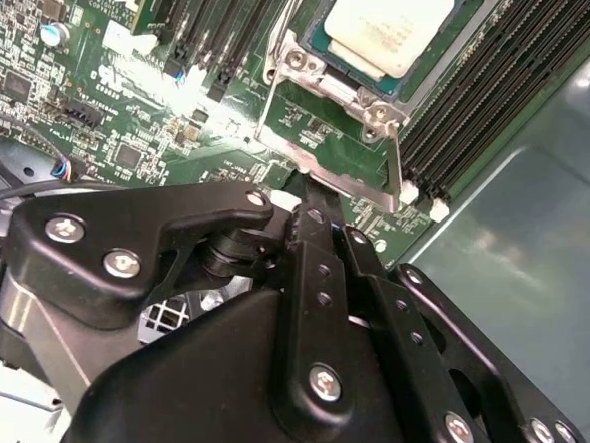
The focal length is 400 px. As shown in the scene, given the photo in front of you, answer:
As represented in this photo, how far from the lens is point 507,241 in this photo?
0.591 ft

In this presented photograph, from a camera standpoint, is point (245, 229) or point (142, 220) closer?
point (142, 220)

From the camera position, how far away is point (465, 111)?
7.51 inches

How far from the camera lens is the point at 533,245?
0.548 ft

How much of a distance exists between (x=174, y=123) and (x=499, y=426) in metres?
0.174

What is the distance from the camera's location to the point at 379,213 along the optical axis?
0.224m

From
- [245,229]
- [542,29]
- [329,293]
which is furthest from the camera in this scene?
[542,29]

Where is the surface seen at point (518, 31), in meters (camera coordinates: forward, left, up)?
(0.172, -0.097, 0.083)

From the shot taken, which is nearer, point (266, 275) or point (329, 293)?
point (329, 293)

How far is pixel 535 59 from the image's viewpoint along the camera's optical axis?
0.579 feet

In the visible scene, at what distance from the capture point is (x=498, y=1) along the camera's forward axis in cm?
16.6

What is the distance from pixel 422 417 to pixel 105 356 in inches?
2.09

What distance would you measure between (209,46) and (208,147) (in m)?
0.050

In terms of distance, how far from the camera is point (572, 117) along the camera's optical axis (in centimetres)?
17.7

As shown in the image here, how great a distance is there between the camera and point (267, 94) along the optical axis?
0.186m

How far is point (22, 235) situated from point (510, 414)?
0.328 feet

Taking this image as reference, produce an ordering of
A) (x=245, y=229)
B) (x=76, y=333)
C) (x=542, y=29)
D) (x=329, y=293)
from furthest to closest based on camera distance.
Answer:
(x=542, y=29) > (x=245, y=229) > (x=329, y=293) > (x=76, y=333)

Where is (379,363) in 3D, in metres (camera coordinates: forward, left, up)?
(0.084, -0.017, -0.029)

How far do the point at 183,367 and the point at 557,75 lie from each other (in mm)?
205

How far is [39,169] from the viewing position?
21.8cm

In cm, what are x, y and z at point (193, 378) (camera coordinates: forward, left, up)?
(6.0, 1.5, -2.4)

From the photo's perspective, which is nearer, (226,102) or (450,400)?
(450,400)
